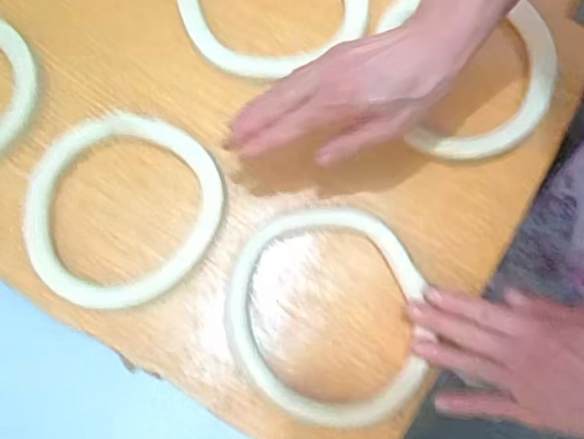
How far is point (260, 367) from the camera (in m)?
0.429
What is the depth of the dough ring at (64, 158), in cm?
45.6
